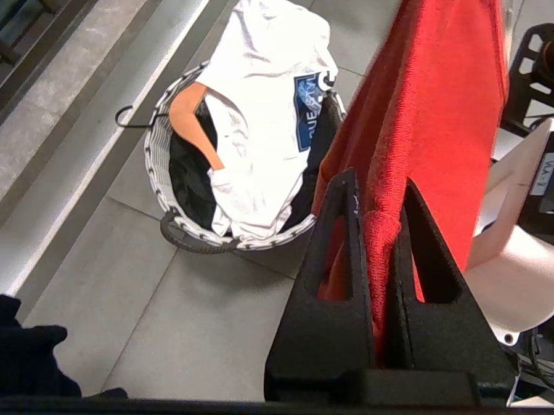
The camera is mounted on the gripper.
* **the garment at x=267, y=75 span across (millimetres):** 204
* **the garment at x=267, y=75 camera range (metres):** 0.71
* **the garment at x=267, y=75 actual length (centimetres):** 43
